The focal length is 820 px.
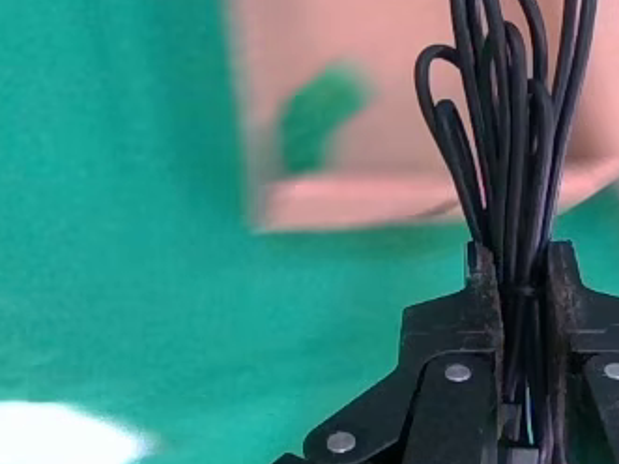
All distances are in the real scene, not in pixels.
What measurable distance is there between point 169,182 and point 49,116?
59 millimetres

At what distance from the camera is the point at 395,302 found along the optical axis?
40.5cm

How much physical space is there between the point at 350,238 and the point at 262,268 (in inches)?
1.84

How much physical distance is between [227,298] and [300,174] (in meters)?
0.072

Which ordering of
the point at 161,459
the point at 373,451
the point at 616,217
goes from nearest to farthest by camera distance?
the point at 373,451
the point at 161,459
the point at 616,217

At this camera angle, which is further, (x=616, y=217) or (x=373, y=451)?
(x=616, y=217)

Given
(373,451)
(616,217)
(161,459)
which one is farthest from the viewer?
(616,217)

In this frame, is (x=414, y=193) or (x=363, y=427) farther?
(x=414, y=193)

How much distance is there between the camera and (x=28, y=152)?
15.38 inches

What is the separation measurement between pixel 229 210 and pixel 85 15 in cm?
11.7

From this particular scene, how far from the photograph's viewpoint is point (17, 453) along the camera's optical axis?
1.150ft

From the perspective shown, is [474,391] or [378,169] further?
[378,169]

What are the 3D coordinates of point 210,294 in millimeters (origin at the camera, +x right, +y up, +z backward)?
(-43, -29, -387)

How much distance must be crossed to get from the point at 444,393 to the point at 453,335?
0.016 metres

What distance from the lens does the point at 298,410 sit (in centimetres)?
37.8

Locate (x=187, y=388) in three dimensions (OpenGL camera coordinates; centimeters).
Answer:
(-5.1, -6.9, -37.2)

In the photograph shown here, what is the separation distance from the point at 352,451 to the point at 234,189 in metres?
0.313

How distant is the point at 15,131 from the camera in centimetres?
39.2

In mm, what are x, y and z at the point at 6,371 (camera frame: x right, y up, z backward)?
(-121, -57, -359)

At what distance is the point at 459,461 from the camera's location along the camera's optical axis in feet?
0.308

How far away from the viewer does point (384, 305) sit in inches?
15.89

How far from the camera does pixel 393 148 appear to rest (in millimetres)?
432

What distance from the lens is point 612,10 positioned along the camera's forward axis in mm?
461
